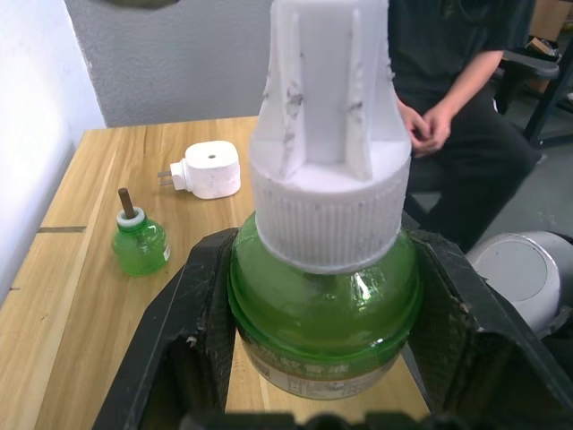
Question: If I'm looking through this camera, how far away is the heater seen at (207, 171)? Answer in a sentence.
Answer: Along the camera's viewing axis, the heater seen at (207, 171) is 34.3 centimetres out.

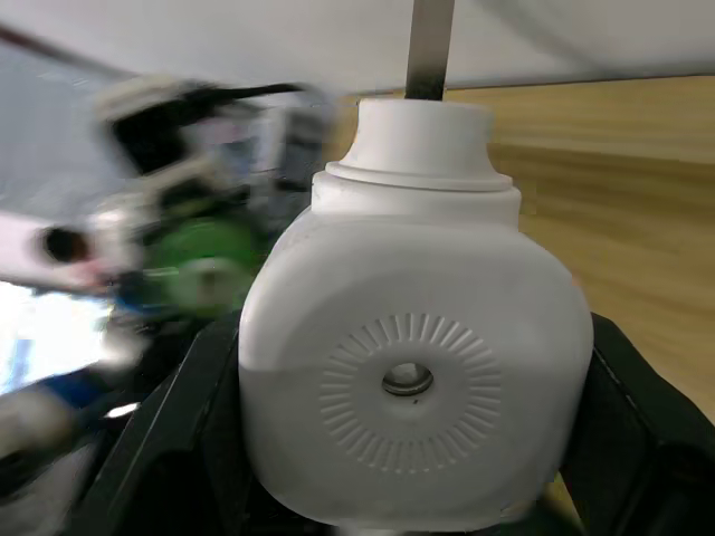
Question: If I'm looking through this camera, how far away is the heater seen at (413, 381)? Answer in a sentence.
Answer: Along the camera's viewing axis, the heater seen at (413, 381) is 7.4 centimetres out.

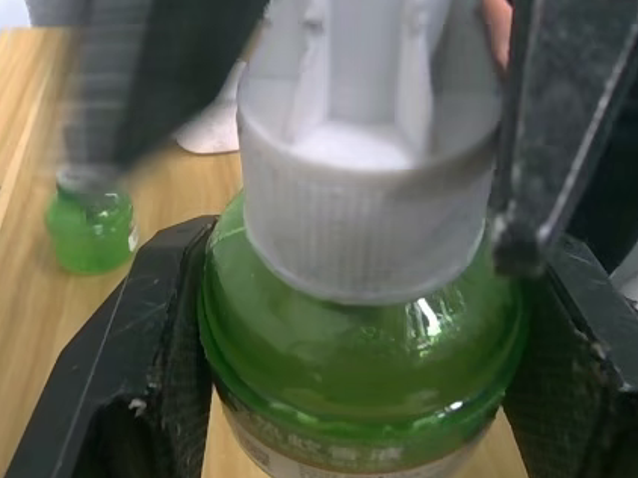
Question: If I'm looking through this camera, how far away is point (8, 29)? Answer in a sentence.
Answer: Along the camera's viewing axis, point (8, 29) is 46.8 centimetres out.

